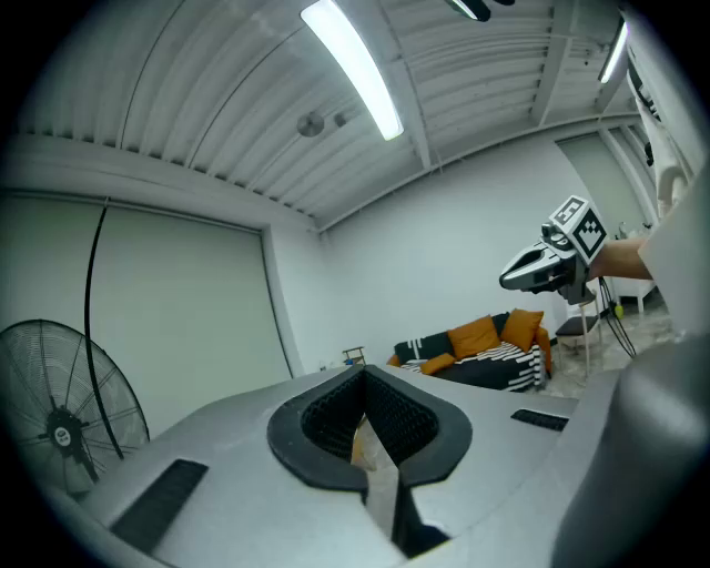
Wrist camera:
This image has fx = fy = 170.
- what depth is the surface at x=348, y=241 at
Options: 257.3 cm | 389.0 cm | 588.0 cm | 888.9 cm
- 257.3 cm
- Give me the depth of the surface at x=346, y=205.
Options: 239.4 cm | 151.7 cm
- 239.4 cm
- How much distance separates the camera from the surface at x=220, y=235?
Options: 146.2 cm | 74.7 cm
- 146.2 cm
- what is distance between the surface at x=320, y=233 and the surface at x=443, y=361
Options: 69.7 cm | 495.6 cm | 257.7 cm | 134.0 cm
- 257.7 cm
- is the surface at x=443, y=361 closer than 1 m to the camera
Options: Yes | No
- No
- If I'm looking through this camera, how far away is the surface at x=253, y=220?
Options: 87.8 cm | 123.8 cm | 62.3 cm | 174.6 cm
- 174.6 cm
